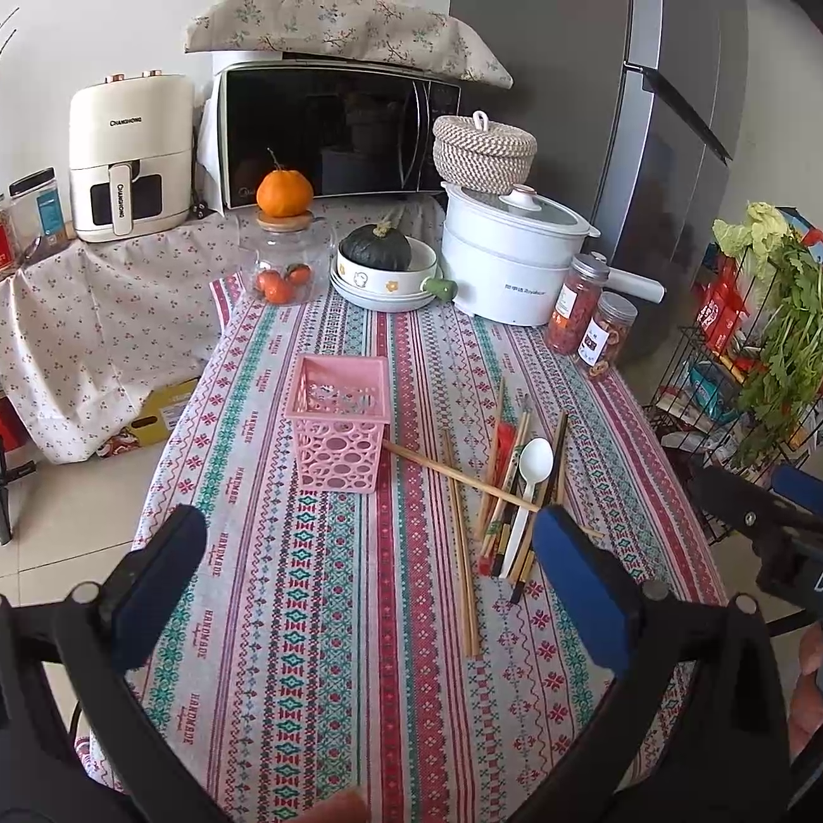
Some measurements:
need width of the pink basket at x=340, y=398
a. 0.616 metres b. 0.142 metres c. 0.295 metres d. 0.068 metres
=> d
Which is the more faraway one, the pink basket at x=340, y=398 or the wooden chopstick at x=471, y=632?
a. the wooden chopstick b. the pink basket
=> b
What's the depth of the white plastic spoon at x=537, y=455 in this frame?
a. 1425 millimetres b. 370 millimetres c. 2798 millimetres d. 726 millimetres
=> b
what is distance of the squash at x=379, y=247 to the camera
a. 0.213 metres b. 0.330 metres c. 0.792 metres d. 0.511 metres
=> d
